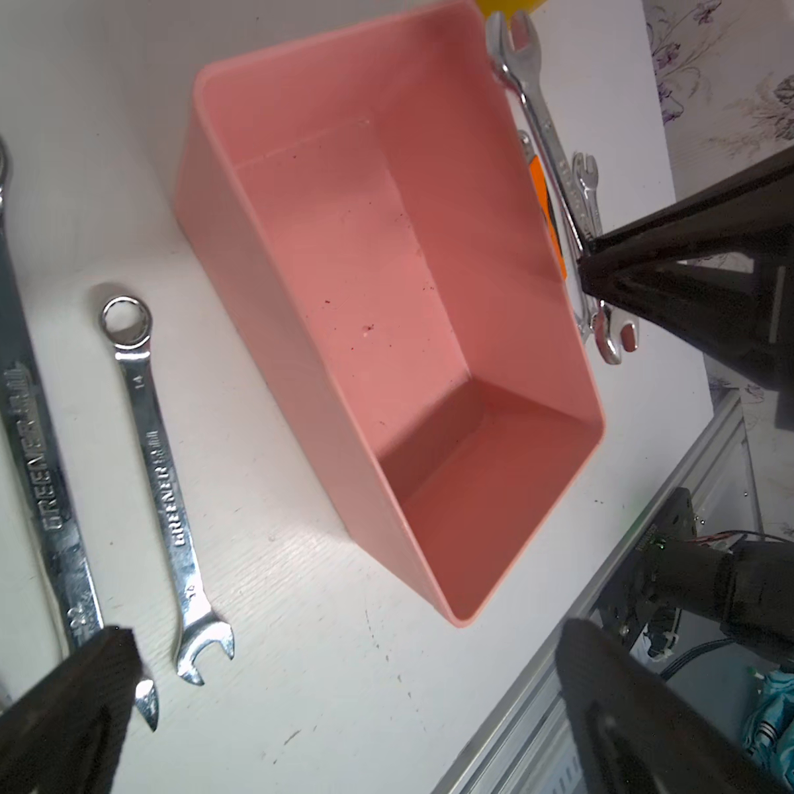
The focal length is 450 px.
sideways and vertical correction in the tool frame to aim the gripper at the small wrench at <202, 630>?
left by 7 centimeters, then down by 11 centimeters
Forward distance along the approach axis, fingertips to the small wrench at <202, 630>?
approx. 8 centimeters
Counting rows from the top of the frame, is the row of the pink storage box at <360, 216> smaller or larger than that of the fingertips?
smaller
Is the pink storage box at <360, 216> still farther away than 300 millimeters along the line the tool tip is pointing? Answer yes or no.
no
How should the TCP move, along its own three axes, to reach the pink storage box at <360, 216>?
right by 1 centimeter, then up by 6 centimeters, then forward by 22 centimeters
